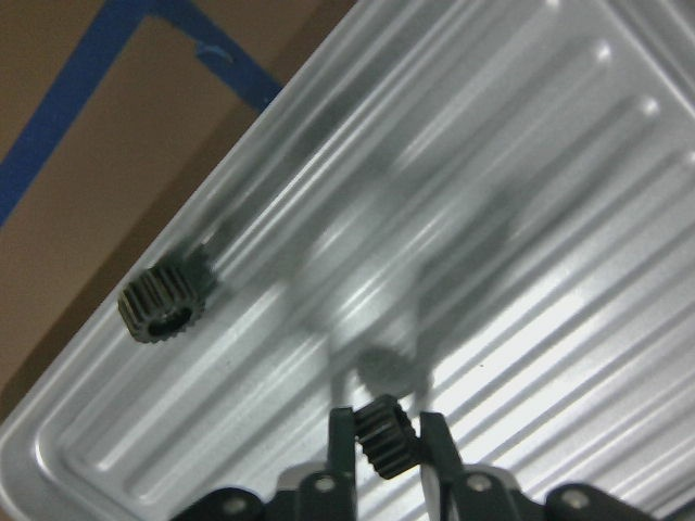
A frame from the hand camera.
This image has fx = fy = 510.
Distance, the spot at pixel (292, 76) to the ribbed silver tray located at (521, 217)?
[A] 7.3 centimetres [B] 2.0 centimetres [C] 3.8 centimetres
A
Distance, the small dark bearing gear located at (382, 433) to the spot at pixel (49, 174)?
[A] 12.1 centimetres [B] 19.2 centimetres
A
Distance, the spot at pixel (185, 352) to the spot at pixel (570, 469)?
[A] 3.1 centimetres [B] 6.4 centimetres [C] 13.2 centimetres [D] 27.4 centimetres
C
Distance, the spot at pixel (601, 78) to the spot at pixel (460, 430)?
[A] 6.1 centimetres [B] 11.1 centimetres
B
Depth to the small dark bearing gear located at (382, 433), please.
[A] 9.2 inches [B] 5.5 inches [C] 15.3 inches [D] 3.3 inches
B
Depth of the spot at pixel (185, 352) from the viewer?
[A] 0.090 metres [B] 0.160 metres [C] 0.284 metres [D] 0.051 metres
B
